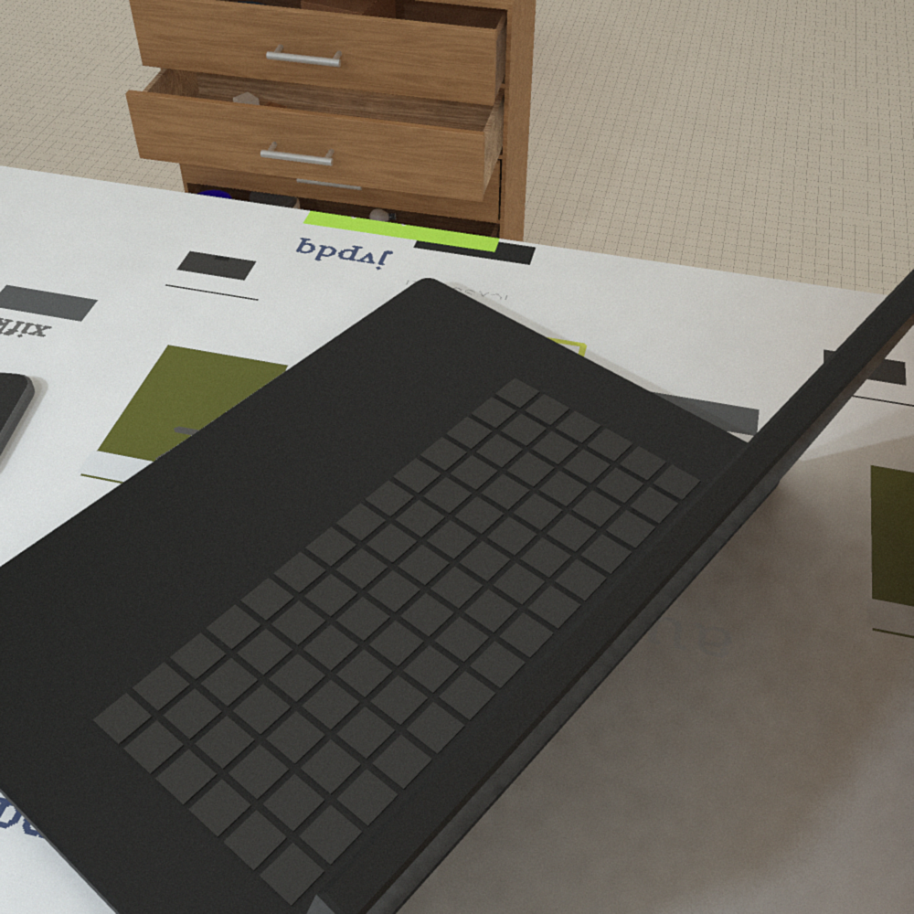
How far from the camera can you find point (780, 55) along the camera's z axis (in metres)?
2.823

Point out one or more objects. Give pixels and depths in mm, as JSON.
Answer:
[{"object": "laptop", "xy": [364, 605], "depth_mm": 471}]

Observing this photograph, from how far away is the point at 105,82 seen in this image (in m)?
2.713

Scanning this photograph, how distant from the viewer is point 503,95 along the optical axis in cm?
172.6

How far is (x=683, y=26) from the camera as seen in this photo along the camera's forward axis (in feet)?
9.630

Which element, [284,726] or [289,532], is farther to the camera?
[289,532]

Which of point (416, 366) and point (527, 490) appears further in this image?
point (416, 366)

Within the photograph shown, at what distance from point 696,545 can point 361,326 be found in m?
0.389

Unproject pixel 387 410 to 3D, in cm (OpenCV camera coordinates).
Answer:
(-3.5, -2.3, 55.6)

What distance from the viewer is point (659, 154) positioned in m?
2.485

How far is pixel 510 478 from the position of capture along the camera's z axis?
52.2 centimetres

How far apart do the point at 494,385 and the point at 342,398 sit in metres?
0.078

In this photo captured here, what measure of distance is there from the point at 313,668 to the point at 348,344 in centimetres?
20.4

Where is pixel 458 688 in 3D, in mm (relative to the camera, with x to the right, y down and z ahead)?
(1, 92, 442)

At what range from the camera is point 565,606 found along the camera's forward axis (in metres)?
0.470

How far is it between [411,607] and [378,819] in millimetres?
95

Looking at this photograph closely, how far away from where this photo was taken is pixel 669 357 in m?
0.603

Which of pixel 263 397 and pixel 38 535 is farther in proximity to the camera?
pixel 263 397
